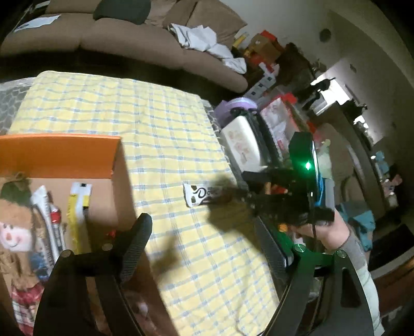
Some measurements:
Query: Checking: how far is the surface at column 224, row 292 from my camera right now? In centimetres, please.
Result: 24.2
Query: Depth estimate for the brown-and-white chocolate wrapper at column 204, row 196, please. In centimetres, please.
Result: 32.3
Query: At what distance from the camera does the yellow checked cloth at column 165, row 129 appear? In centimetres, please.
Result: 35.2
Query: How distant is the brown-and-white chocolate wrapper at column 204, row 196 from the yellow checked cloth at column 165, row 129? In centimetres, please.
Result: 17.7
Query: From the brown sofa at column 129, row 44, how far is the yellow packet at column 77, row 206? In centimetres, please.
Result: 81.7
